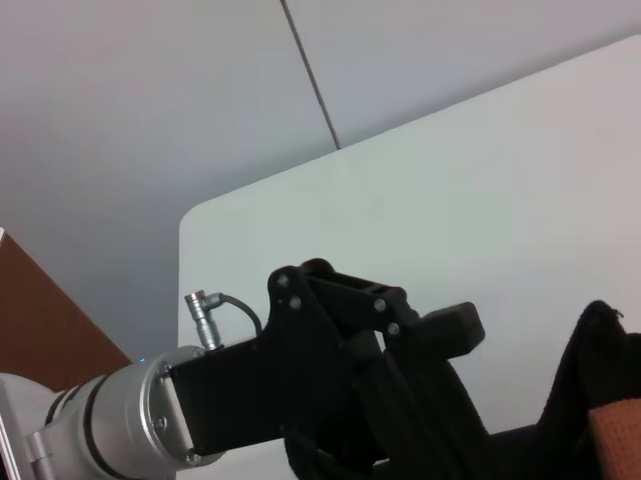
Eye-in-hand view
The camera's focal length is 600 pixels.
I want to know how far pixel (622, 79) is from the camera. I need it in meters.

0.581

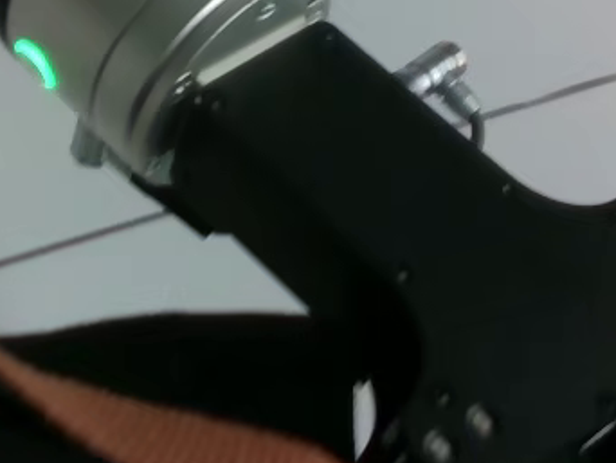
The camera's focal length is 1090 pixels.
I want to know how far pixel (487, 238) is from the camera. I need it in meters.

0.191

